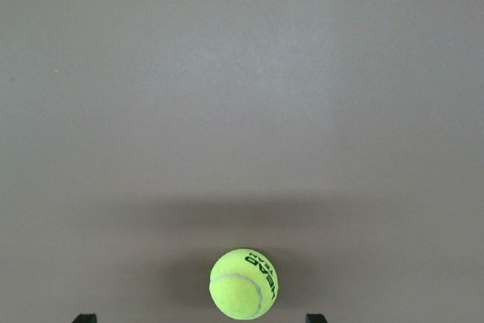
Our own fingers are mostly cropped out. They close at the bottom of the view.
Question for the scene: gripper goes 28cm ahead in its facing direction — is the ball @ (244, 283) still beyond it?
no
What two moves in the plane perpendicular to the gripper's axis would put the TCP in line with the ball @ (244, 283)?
right by 2.8cm; down by 3.8cm
